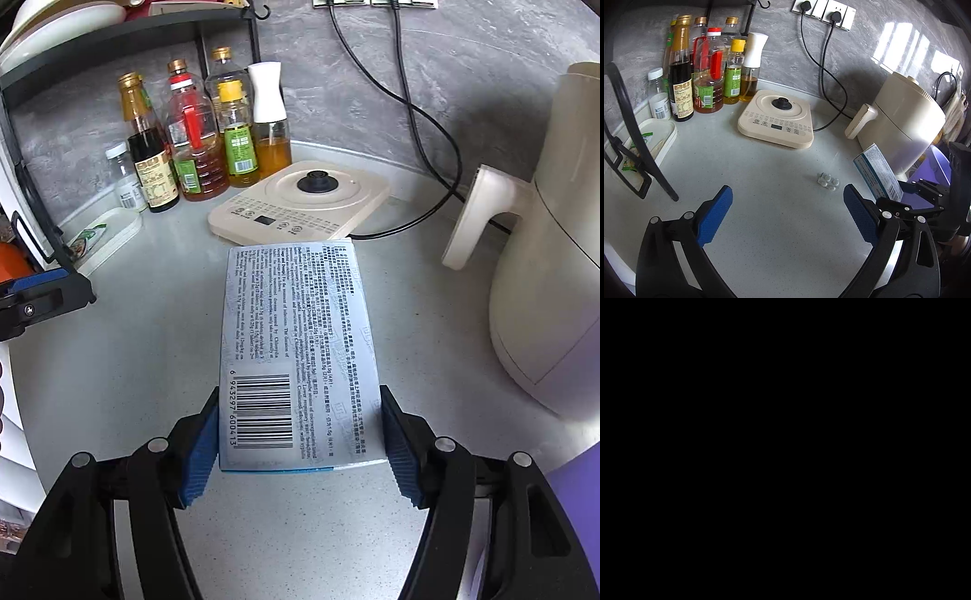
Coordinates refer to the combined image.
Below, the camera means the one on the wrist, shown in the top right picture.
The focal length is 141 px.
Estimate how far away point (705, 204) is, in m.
0.07
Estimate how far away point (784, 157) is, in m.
0.28
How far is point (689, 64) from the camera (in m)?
0.21
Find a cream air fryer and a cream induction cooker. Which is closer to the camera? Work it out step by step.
Cream air fryer: pixel (907, 119), depth ≈ 23.2 cm
Cream induction cooker: pixel (776, 118), depth ≈ 32.6 cm
Compare the depths: 23.2 < 32.6
Closer: cream air fryer
